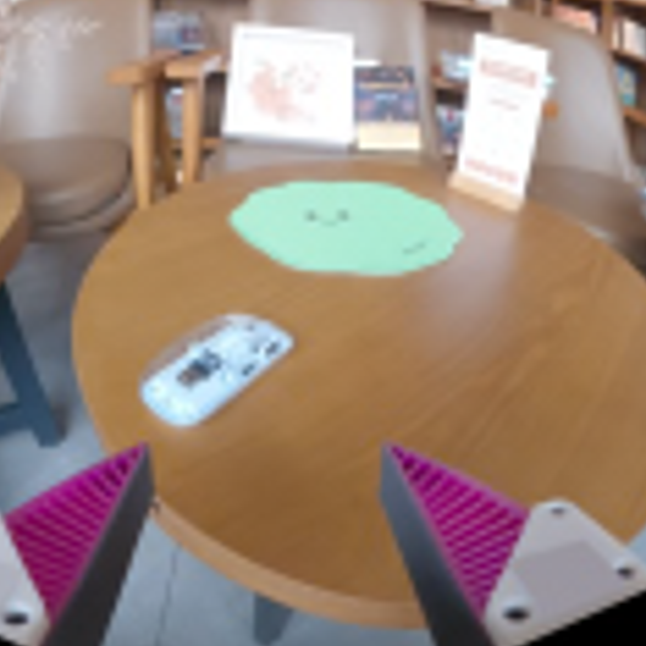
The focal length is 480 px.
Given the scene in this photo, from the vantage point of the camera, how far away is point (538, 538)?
0.095m

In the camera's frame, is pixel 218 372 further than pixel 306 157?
No

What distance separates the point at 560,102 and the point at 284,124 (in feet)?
2.532

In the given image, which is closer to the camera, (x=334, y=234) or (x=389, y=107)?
(x=334, y=234)

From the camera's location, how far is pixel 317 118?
103.3 centimetres

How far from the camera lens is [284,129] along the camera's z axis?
1028 millimetres

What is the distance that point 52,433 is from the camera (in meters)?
0.803

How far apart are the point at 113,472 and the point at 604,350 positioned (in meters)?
0.407

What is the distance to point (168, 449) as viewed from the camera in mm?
274

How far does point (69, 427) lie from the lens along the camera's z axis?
2.835 ft

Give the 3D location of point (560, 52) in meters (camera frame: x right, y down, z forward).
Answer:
(0.696, -0.726, 1.079)

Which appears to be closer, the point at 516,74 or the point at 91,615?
the point at 91,615

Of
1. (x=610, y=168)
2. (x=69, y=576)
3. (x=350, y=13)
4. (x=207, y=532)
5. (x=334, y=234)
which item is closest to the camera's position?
(x=69, y=576)

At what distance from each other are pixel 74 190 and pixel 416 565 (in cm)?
87.9

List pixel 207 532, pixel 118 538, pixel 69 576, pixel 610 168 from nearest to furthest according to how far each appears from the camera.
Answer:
pixel 69 576 < pixel 118 538 < pixel 207 532 < pixel 610 168

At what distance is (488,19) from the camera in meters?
1.968

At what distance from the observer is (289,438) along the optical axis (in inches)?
11.54

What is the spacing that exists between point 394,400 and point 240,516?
0.133 meters

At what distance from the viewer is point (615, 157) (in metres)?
1.167

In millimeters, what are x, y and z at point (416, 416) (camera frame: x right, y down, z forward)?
(63, 63, 317)

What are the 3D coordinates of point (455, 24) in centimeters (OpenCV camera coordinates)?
(69.6, -143.0, 198.5)

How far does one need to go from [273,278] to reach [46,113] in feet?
3.361

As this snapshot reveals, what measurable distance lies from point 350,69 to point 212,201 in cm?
68.9
